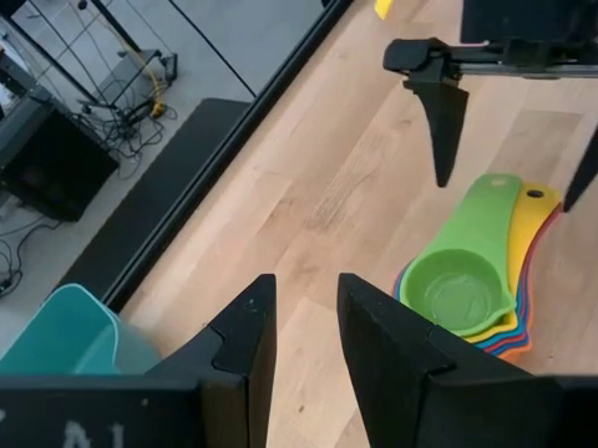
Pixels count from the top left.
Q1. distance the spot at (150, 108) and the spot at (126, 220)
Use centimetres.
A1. 97.7 cm.

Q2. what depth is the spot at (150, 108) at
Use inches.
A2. 105.9 in.

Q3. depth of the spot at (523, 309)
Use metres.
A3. 0.249 m.

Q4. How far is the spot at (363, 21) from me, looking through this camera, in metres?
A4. 0.595 m.

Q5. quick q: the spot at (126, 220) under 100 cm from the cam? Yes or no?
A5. No.

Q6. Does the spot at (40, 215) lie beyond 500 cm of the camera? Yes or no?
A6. No.

